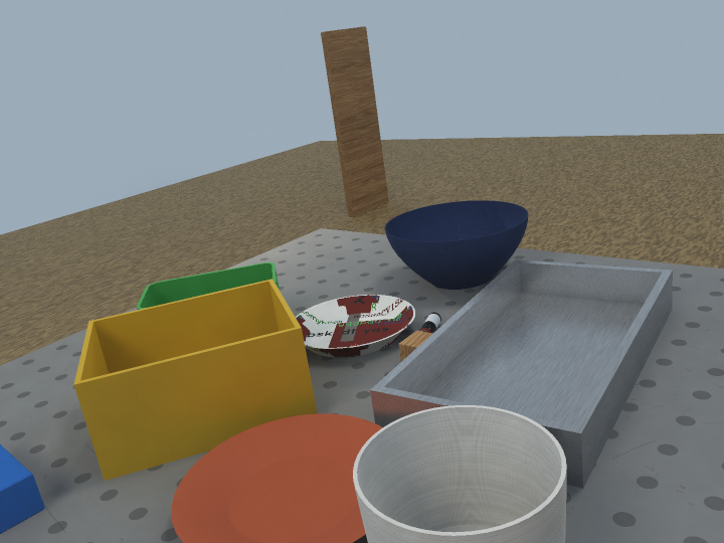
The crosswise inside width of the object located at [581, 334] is 14.8cm.
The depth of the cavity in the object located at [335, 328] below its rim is 1.6cm.
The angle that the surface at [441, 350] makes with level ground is 90°.
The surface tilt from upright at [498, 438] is 3°.
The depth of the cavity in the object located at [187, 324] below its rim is 8.2cm.
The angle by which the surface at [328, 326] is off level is 1°.
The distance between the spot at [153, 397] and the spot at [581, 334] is 39.1cm.
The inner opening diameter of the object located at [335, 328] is 13.5cm.
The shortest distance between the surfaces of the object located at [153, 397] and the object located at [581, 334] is 6.2cm.
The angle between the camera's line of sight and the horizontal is 19°.
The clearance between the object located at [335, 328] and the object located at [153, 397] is 0.6cm.
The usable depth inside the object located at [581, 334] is 3.5cm.
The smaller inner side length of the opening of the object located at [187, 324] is 13.1cm.
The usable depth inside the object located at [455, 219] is 7.5cm.
